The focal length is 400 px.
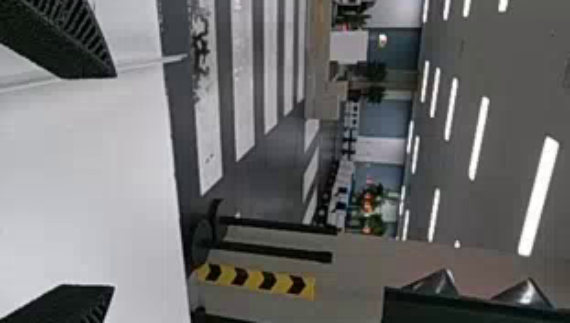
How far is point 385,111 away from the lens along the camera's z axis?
14348mm

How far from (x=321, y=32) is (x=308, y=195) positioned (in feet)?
10.17

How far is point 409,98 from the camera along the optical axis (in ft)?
46.13

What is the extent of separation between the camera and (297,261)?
9.011 ft

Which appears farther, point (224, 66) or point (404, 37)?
point (404, 37)

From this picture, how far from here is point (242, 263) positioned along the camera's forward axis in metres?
2.70

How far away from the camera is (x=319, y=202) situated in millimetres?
9736

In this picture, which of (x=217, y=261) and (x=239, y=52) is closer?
(x=217, y=261)

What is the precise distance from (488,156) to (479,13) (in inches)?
105.93

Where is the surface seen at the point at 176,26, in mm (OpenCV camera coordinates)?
(-586, -725, 2138)

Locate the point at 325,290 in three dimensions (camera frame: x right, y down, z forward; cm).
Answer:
(24.8, 81.3, 247.6)

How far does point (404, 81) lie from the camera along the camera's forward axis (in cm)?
1402.6

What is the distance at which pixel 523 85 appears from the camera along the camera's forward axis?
15.211 feet

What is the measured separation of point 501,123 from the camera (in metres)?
5.23

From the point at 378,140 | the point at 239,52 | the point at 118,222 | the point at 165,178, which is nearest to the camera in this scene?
the point at 118,222

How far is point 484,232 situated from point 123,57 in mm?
5763

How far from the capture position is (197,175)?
100.04 inches

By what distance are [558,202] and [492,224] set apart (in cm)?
167.8

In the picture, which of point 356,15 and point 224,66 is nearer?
point 224,66

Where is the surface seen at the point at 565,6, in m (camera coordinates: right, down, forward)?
(2.526, -1.398, 3.838)

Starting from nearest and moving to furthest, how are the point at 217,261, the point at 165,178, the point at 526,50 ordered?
the point at 165,178
the point at 217,261
the point at 526,50

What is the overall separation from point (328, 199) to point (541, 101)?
238.98 inches

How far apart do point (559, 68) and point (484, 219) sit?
230.8cm
